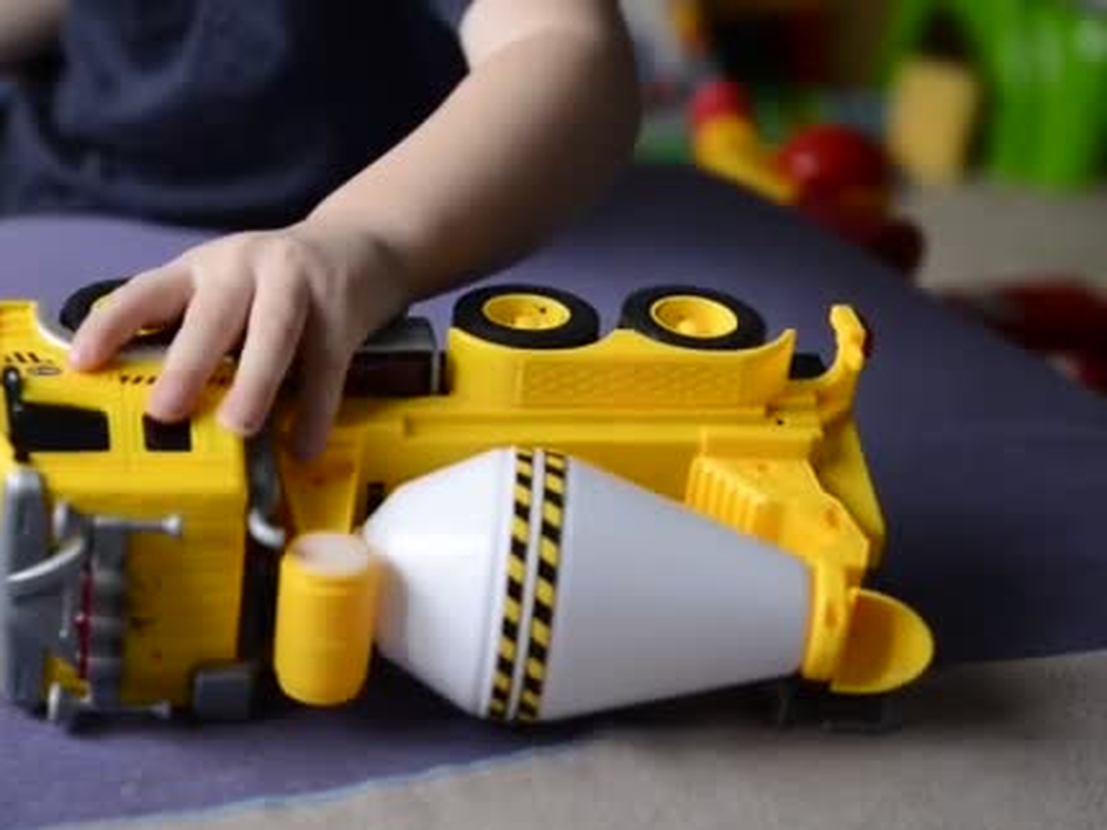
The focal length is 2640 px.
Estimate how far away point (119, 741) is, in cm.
80.1
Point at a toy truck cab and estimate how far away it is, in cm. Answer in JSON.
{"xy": [98, 533], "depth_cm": 76.0}
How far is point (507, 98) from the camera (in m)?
0.93
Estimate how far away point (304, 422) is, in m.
0.81
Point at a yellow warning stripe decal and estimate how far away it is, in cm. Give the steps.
Location: (512, 592)
Opposite edges: (499, 718), (525, 456)
Span in pixels = sqrt((525 - 499)^2 + (718 - 456)^2) = 263 px
Real span: about 7.8 cm
Depth = focal length * real span / span in pixels = 2640 * 7.8 / 263 = 78.3 cm
